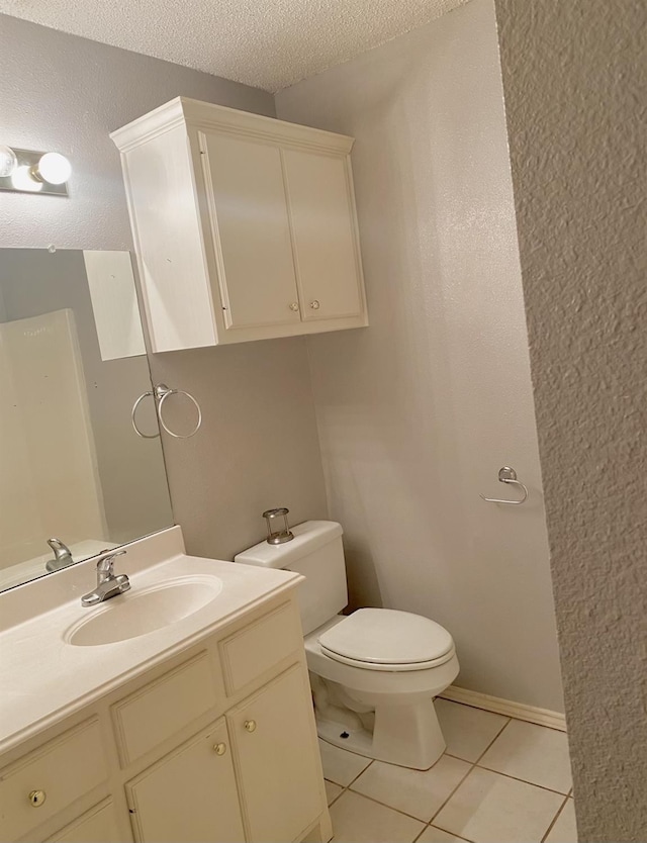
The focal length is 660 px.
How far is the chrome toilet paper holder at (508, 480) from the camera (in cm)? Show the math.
Opposite edges: (481, 495), (527, 495)
Physical span: about 16.4 cm
Span in the image = 527 - 481 = 46 px
Distance from the camera = focal length * physical span / span in the image = 660 * 16.4 / 46 = 235.3 cm
